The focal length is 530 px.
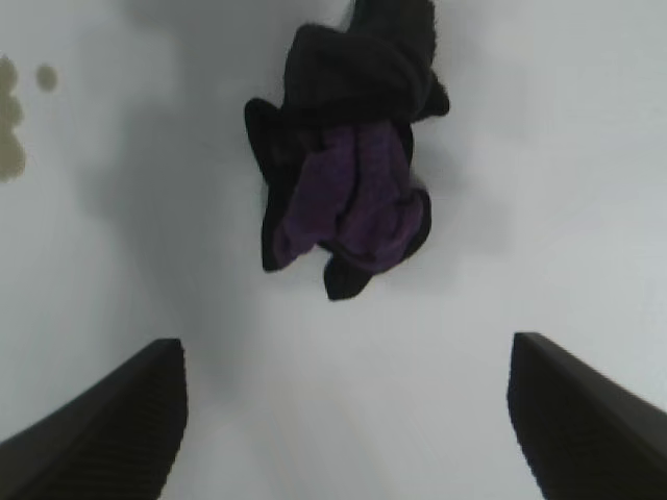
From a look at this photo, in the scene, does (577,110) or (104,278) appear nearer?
(577,110)

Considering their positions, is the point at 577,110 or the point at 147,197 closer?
the point at 577,110

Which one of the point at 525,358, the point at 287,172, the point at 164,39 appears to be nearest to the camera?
the point at 525,358

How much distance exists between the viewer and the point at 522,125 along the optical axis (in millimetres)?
201

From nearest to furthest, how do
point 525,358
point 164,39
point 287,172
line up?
point 525,358 → point 287,172 → point 164,39

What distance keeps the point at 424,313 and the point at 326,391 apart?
0.199ft

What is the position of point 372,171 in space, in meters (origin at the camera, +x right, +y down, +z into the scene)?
(0.012, -0.023, 0.183)

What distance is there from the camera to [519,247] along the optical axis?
20.9 centimetres

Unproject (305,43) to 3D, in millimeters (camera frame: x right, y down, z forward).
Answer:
(-11, -66, 179)

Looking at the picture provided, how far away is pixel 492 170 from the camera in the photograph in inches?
8.13

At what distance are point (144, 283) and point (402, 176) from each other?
0.478 feet

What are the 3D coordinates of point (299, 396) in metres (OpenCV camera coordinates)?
(-0.018, 0.075, 0.249)

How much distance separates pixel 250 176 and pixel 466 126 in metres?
0.10

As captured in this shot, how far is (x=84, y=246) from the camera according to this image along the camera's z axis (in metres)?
0.27

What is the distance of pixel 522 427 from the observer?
113 millimetres

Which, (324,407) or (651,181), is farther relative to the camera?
(324,407)

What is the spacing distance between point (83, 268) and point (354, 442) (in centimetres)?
16.0

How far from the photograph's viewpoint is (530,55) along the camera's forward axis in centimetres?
19.7

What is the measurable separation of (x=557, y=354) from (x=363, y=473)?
170 millimetres

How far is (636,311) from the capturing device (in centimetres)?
20.3

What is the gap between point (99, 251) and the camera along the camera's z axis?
266 millimetres

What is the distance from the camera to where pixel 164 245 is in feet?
0.84

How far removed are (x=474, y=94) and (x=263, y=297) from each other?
127mm
